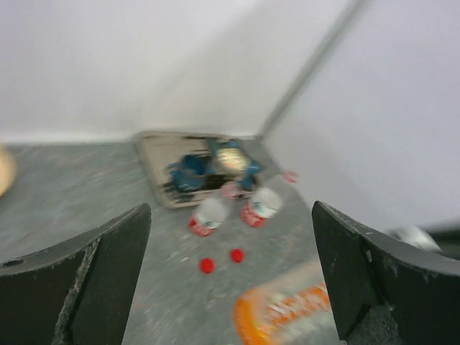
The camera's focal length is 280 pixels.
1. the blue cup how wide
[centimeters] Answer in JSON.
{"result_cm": 9.4}
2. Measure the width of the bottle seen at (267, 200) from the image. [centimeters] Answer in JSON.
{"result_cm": 6.8}
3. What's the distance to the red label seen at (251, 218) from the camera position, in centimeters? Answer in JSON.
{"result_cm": 67.8}
